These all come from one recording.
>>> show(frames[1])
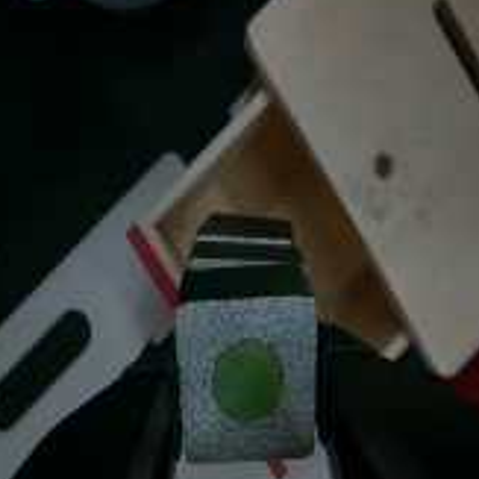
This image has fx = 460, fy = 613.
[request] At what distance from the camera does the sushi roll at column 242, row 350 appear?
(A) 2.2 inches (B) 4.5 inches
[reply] B
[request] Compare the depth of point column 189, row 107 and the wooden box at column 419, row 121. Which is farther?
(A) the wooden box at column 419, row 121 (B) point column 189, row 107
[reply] B
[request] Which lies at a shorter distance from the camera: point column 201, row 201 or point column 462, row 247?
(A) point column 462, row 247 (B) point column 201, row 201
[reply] A
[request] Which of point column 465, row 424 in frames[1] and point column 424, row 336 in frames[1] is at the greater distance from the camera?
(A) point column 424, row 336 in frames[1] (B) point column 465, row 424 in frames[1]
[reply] A
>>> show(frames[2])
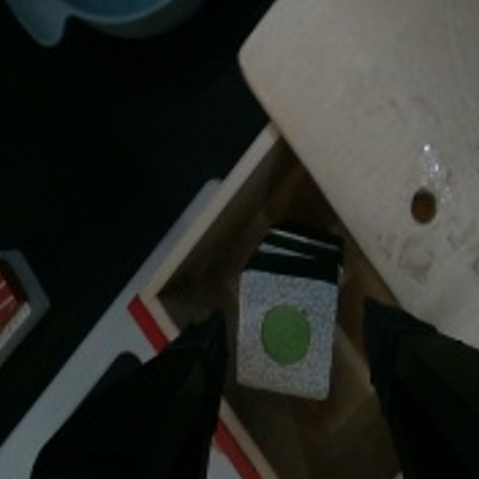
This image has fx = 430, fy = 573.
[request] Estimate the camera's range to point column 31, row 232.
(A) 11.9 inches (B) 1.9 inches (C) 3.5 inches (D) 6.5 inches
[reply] A
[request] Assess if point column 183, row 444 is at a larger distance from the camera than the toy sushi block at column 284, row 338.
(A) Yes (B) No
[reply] B
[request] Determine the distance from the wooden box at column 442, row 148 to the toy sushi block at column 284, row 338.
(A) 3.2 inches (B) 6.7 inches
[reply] A
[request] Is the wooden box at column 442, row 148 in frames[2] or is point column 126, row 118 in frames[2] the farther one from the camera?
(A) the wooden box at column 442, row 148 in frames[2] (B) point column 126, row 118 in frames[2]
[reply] B
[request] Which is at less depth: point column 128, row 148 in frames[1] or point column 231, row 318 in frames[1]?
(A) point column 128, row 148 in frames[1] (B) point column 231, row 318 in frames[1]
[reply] B
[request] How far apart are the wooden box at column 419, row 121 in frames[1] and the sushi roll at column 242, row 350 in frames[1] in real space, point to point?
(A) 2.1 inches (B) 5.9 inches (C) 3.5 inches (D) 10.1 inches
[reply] B
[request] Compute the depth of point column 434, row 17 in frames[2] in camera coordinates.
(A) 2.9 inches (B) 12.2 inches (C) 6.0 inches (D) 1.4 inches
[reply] C
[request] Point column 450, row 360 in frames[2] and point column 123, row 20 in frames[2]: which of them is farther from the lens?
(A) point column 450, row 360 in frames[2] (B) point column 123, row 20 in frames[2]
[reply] B
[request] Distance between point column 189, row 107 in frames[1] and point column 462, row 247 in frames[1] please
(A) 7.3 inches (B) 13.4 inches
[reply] A
